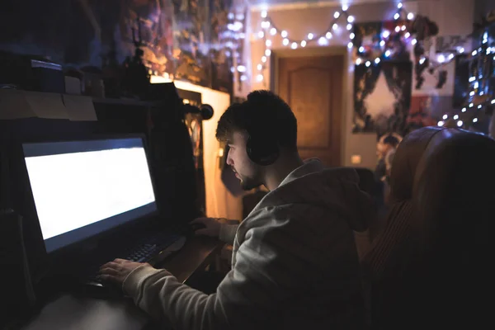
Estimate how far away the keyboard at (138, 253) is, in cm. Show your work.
Edges: (92, 286), (179, 233)
Actual size ≈ 32.2 cm
Size in the image = √((179 − 92)² + (286 − 233)²) = 102 px
Focal length ≈ 330 px
Depth = focal length × actual size / size in the image = 330 × 32.2 / 102 = 104.2 cm
